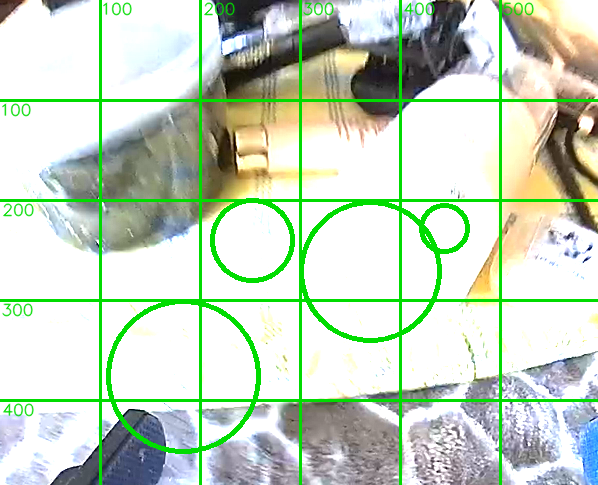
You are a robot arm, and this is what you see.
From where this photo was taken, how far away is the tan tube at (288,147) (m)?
Looks like 0.175 m.
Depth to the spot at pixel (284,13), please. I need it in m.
The spot at pixel (284,13) sits about 0.211 m away.
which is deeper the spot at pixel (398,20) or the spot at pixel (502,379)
That would be the spot at pixel (398,20).
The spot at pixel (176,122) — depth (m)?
Estimated at 0.141 m.
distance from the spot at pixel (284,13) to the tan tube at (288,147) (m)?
My estimate is 0.079 m.
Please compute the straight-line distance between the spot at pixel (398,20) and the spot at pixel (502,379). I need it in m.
Looks like 0.157 m.
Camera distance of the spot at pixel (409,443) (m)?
Approximately 0.120 m.
